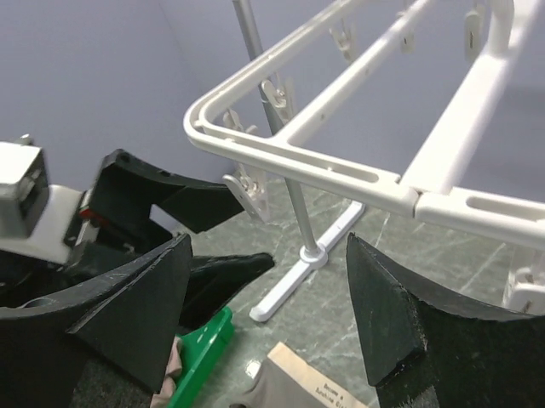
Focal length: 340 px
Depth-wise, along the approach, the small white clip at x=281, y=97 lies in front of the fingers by 20.8 centimeters.
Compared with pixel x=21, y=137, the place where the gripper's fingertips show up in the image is lower.
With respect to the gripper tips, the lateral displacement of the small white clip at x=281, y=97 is 0.6 centimeters right.
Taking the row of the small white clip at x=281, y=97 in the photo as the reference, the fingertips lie below it.
